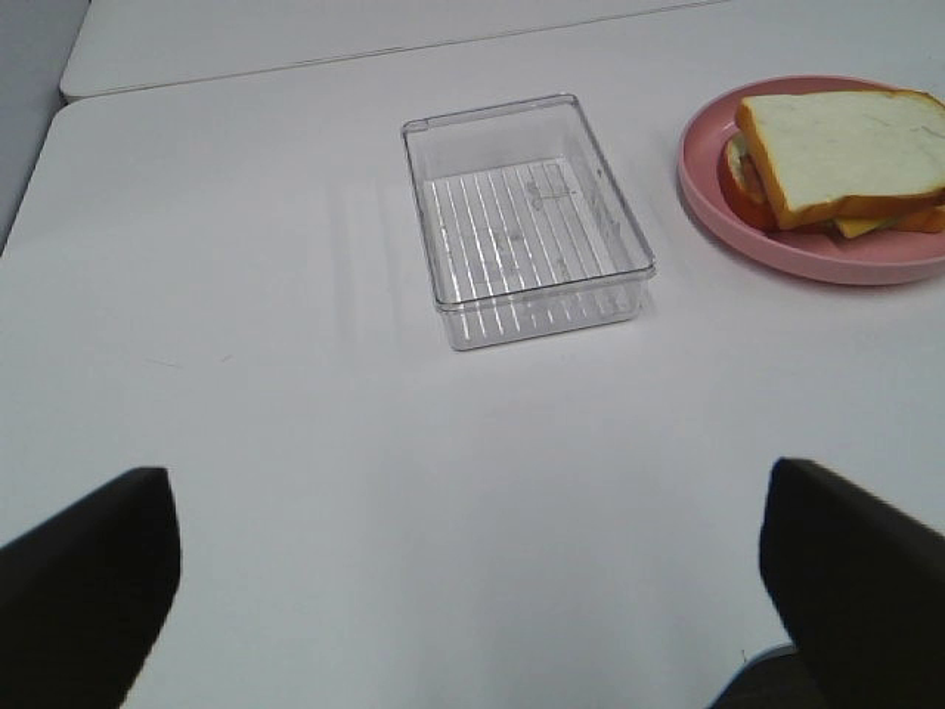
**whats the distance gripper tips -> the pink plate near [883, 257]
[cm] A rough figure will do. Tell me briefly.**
From the fingertips, the distance to the pink plate near [883, 257] comes to 45 cm.

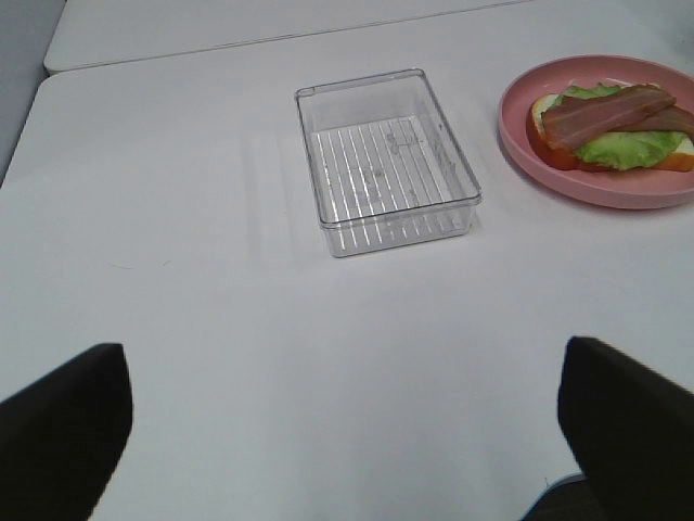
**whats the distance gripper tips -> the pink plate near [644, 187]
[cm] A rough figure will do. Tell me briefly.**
From the fingertips, the distance to the pink plate near [644, 187] comes to 45 cm.

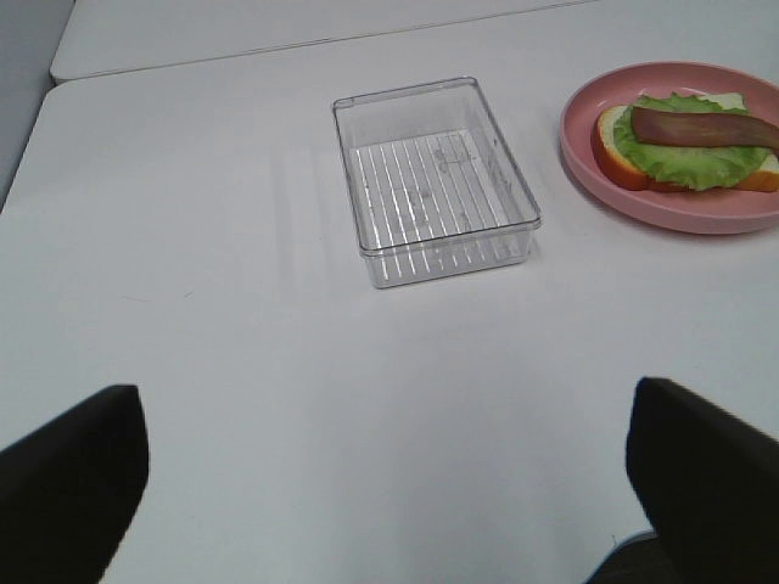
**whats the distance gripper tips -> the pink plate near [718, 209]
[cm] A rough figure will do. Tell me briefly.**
From the fingertips, the distance to the pink plate near [718, 209] comes to 45 cm.

